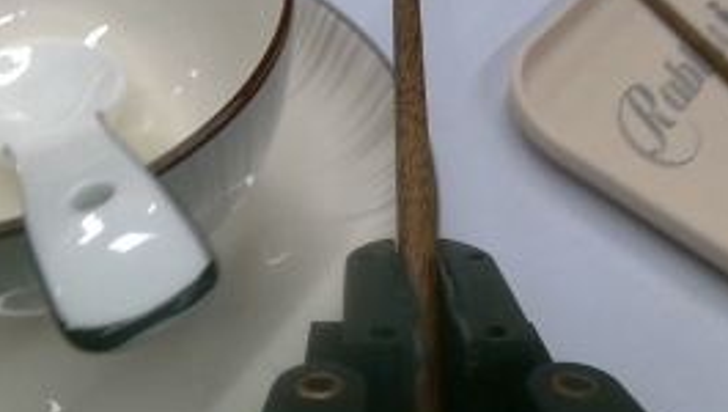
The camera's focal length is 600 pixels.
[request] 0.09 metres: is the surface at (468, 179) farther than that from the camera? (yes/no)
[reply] Yes.
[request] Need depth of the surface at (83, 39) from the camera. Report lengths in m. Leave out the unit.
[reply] 0.153
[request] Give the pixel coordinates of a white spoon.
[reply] (86, 190)
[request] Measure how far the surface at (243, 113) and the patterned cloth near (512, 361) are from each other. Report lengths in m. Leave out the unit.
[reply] No patterned cloth in view.
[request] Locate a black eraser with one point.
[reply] Not visible.
